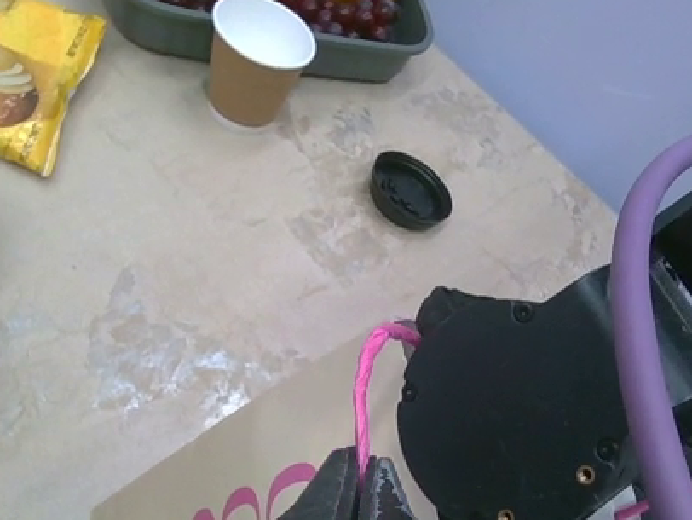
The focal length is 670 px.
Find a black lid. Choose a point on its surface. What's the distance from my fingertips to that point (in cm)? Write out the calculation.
Where the fingertips would meet: pixel (360, 468), depth: about 14.8 cm
Black lid: pixel (411, 195), depth: about 67.5 cm
Forward = object depth - fingertip depth = 67.5 - 14.8 = 52.7 cm
Right of the fingertips: about 2.2 cm
Down from the fingertips: about -19.0 cm
Total distance = sqrt(forward^2 + right^2 + down^2) = sqrt(52.7^2 + 2.2^2 + (-19.0)^2) = 56.1 cm
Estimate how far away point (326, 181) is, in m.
0.638
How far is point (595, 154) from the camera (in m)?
0.861
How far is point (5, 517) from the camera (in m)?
0.391
